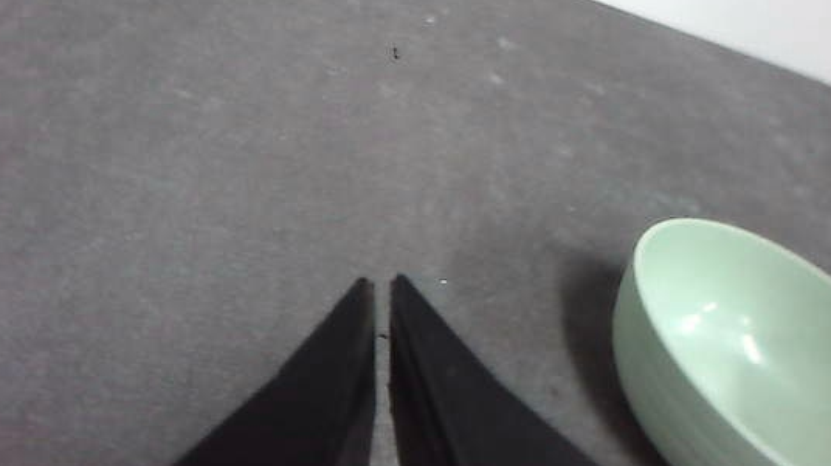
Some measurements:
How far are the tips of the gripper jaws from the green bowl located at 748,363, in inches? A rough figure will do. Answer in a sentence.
The gap from the gripper tips to the green bowl located at 748,363 is around 10 in.
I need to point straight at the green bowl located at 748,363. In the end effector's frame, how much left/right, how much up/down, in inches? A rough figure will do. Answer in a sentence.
To center the green bowl located at 748,363 on the tool axis, the gripper moves 6 in to the right and 5 in down.
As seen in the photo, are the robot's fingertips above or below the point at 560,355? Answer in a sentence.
In the photo, the robot's fingertips are above the point at 560,355.
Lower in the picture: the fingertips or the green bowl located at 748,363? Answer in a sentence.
The green bowl located at 748,363 is lower in the picture.
